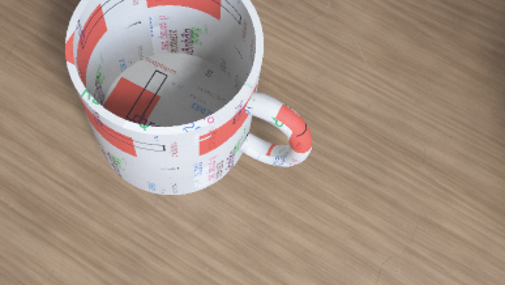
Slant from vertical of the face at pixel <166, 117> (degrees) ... 90
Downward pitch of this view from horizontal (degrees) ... 70
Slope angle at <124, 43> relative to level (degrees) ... 90
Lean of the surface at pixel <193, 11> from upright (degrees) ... 0
